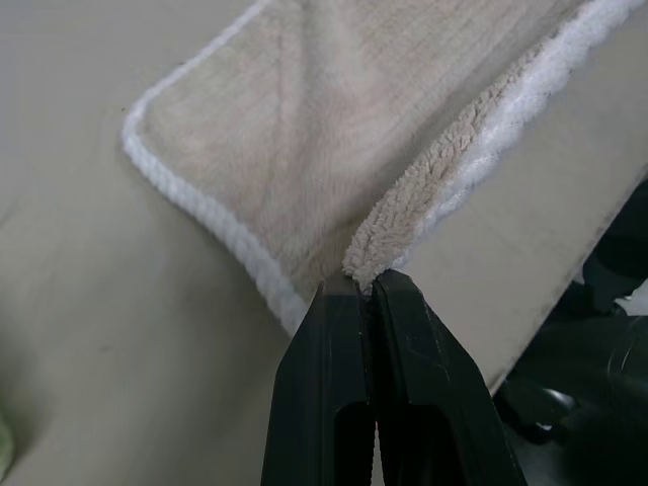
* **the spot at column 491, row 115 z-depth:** 93mm
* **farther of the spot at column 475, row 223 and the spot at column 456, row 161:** The spot at column 475, row 223
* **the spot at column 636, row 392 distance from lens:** 352mm
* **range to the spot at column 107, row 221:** 184mm
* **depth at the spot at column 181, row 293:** 165mm
